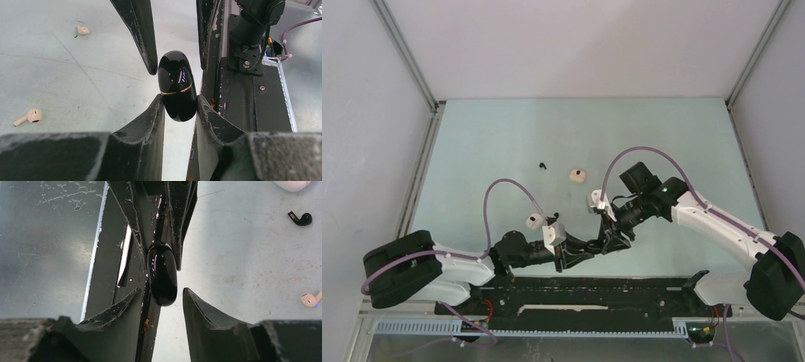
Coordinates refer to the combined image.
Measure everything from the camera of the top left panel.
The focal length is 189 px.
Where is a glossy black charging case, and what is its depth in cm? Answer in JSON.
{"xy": [176, 87], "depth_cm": 11.6}
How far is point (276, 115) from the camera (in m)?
0.305
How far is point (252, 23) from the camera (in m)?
0.357
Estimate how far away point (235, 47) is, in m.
0.391
